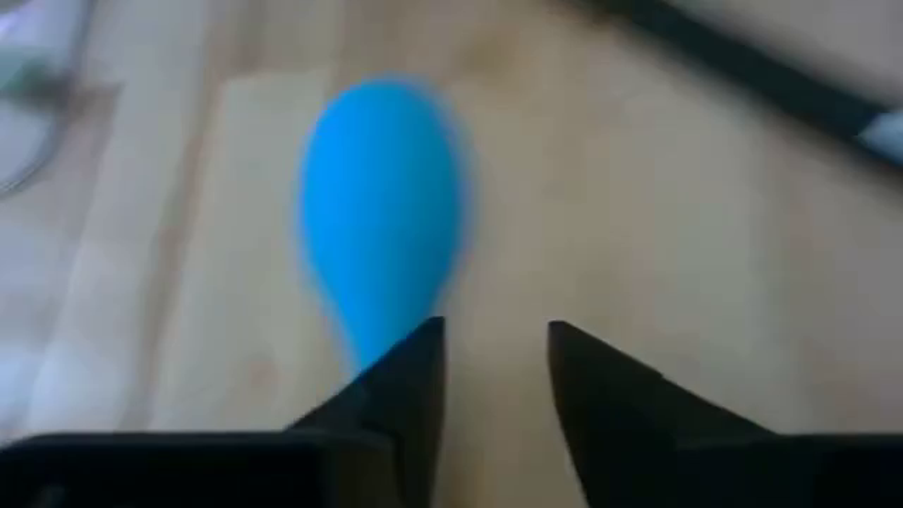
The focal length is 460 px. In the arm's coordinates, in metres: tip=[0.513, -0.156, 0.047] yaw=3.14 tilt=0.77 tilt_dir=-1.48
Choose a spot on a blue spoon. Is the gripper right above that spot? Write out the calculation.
Blue spoon: at (381, 195)
Where the gripper would land: (498, 359)
Offset right in the picture ~ -0.036 m
Offset up in the picture ~ 0.054 m
Picture right, in the arm's axes = (cos(yaw), sin(yaw)) = (cos(3.14), sin(3.14)) = (-1.000, 0.002)
Picture up, in the arm's axes = (-sin(yaw), cos(yaw)) = (-0.002, -1.000)
Move = offset right * picture right + offset up * picture up = -0.036 * (-1.000, 0.002) + 0.054 * (-0.002, -1.000) = (0.036, -0.054) m
Target = tip + move = (0.513, -0.156) + (0.036, -0.054) = (0.549, -0.210) m
Distance to move = sqrt(0.036**2 + (-0.054)**2) = 0.065 m
Lined up (within 0.02 m)? 0.065 >= 0.02, so no
